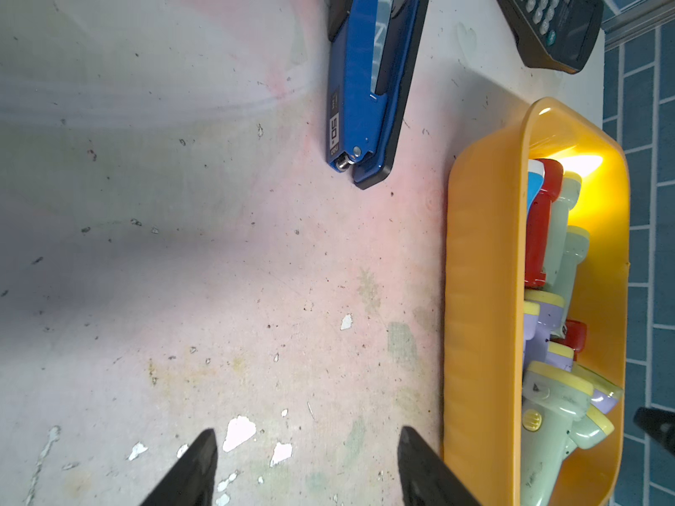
Query: What's the depth to the orange-yellow tray at pixel (481, 306)? In mm, please. Answer in JSON.
Result: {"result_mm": 231}
Query: Please tell me the depth of the dark blue stapler at pixel (367, 87) as seen from the camera. In mm, please. Answer in JSON.
Result: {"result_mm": 192}
Query: For the log: distance between the spot at (101, 335) and the dark blue stapler at pixel (367, 87)? In mm, please. Answer in JSON.
Result: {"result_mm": 201}
Query: depth check: the spot at (57, 387) vs the spot at (627, 223), which is farther
Answer in JSON.
Result: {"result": "spot at (627, 223)"}
Query: At what distance from the camera does the spot at (646, 94) appear? In mm, please. Answer in JSON.
Result: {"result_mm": 528}
Query: Please report the distance between the lens and the spot at (535, 281). In mm, please. Answer in JSON.
Result: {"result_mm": 293}
